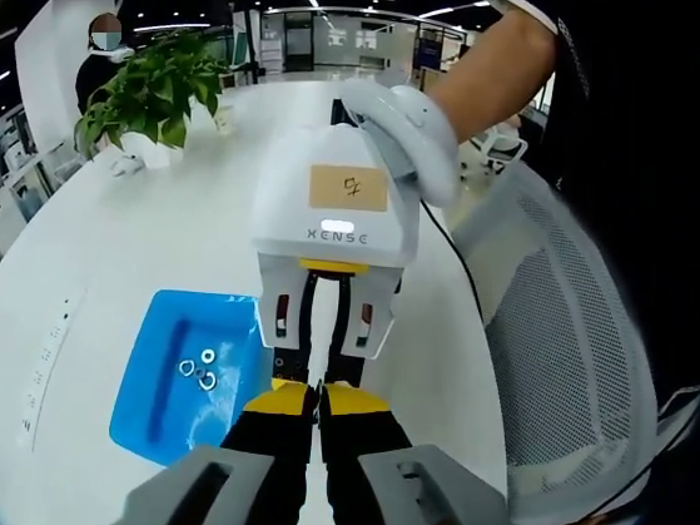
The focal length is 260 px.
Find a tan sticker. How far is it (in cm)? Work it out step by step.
Position in the image: (350, 188)
Opposite edges: (311, 185), (386, 190)
Size in the image = sqrt((386 - 311)^2 + (190 - 185)^2) = 75 px
Real size ≈ 2.5 cm
Depth = focal length * real size / size in the image = 260 * 2.5 / 75 = 8.7 cm
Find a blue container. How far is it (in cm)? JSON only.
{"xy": [163, 415], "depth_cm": 20.1}
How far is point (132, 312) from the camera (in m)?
0.28
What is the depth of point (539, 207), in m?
0.25
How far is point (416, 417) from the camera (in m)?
0.21
